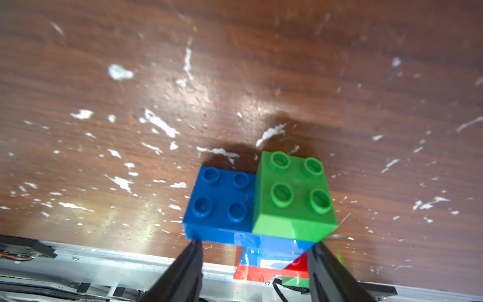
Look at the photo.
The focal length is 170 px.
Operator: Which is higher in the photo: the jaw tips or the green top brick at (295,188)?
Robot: The green top brick at (295,188)
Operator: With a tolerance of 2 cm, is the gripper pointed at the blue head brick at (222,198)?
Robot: No
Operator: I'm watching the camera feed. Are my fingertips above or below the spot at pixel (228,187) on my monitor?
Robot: Below
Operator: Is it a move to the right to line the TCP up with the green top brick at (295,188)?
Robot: Yes
